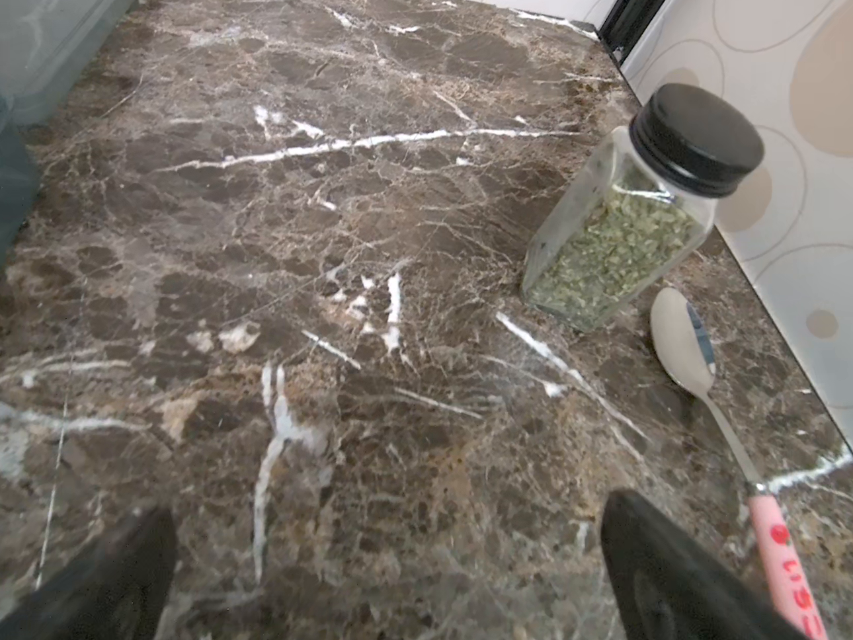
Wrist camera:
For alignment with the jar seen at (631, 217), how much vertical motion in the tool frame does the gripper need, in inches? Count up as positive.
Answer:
+1
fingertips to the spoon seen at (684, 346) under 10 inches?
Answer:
yes
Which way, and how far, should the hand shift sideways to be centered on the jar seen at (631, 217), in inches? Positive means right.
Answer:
+4
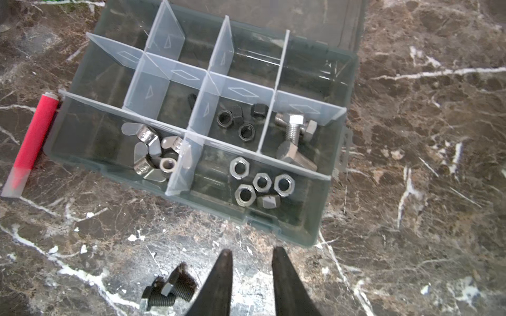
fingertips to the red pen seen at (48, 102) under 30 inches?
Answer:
yes
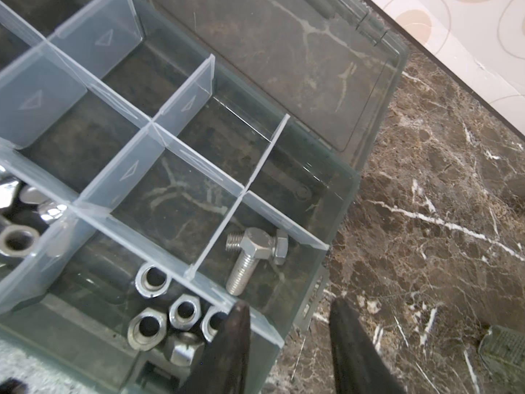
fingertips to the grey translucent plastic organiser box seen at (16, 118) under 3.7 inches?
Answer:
no
